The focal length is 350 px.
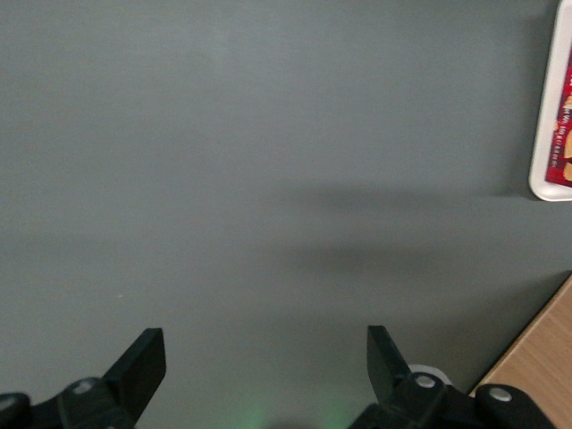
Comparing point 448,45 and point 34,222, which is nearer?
point 448,45

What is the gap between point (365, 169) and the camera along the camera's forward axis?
1.555ft

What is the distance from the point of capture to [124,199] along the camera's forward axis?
49.9 centimetres

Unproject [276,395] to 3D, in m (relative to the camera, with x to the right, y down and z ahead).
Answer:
(-0.021, 0.311, 0.608)

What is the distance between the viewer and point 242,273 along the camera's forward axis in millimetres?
532

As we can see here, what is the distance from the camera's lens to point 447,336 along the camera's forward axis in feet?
1.831

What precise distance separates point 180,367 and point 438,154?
535 mm

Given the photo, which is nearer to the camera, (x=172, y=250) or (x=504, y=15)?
(x=504, y=15)

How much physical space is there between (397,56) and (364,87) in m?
0.053

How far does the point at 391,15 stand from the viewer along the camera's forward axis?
413mm

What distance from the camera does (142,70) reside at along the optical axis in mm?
442

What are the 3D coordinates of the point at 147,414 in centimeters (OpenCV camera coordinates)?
(-25.8, 35.8, 63.2)

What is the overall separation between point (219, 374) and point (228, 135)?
404 millimetres

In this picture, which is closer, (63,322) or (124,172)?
(124,172)

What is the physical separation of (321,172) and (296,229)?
90 mm

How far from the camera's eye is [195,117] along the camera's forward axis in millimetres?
459

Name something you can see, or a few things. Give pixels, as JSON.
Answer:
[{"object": "box", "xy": [563, 125]}]

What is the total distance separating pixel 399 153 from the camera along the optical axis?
46.6 cm
